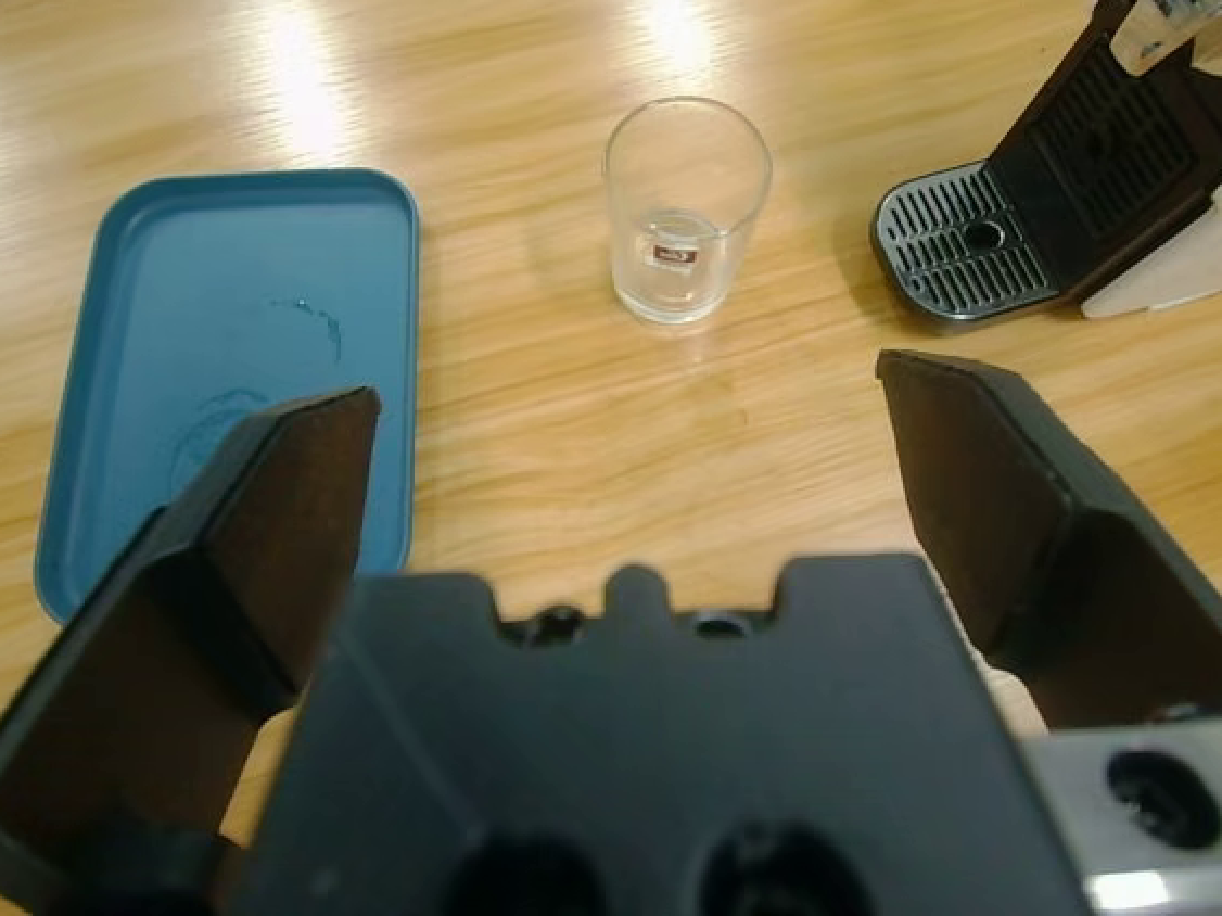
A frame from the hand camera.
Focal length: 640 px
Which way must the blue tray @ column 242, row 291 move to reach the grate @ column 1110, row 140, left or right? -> right
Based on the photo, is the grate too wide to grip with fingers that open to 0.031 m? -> Yes.
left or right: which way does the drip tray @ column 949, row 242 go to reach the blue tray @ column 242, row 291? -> left
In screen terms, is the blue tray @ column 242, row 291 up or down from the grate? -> down
